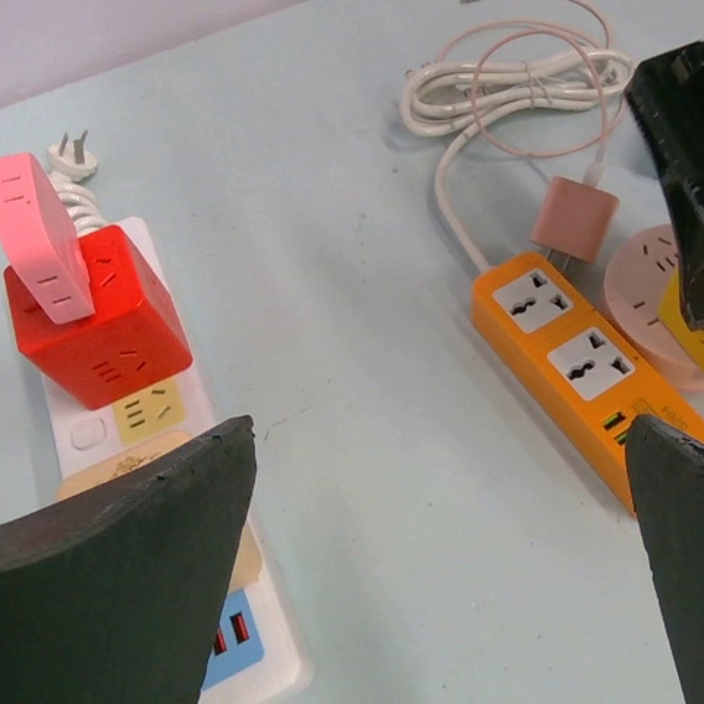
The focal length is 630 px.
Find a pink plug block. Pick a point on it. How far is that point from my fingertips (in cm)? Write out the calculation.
Where the fingertips would meet: pixel (439, 433), depth ≈ 14.9 cm
Pink plug block: pixel (37, 235), depth ≈ 24.3 cm
Ahead = object depth − fingertip depth = 24.3 − 14.9 = 9.4 cm
Right of the fingertips ≈ -15.7 cm
Down from the fingertips ≈ -6.5 cm
Total distance = √(ahead² + right² + down²) = √(9.4² + (-15.7)² + (-6.5)²) = 19.4 cm
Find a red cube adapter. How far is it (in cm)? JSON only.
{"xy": [110, 352], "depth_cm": 30.2}
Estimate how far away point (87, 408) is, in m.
0.325
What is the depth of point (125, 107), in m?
0.508
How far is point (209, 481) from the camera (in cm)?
12.0
